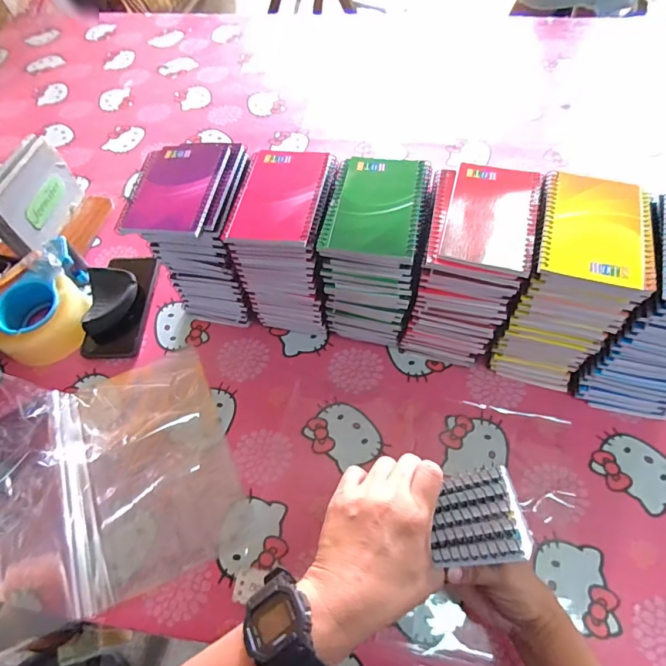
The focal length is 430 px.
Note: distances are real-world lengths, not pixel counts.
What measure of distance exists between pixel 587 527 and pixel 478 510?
0.228 m

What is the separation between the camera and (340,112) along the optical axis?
833 millimetres

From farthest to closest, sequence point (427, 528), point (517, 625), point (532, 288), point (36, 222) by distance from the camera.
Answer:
point (36, 222), point (532, 288), point (517, 625), point (427, 528)

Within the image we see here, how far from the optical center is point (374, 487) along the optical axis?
0.311 m

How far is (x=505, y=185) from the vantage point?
436 mm

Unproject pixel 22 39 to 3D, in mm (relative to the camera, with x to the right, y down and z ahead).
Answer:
(-770, -728, 1074)

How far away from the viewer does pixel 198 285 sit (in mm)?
549

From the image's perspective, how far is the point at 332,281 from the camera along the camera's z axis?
1.498 ft

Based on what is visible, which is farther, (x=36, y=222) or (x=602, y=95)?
(x=602, y=95)

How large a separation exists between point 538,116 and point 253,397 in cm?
71.8

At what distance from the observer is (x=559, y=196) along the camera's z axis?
41.3 centimetres

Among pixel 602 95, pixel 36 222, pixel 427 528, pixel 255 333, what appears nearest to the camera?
pixel 427 528

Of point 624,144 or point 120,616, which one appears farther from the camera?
point 624,144

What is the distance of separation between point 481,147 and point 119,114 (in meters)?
0.701

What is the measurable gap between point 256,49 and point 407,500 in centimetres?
103.3

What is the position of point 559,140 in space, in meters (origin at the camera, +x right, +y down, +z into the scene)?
(0.391, -0.333, 0.747)

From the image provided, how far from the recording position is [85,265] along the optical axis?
63.6cm

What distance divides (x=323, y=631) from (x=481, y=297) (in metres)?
0.316

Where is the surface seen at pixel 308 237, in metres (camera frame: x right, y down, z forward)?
(-0.024, -0.093, 0.422)

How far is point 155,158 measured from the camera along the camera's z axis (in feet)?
1.608

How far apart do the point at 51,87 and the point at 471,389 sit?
1045 mm

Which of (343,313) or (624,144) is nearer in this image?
(343,313)

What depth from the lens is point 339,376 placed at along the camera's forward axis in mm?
541
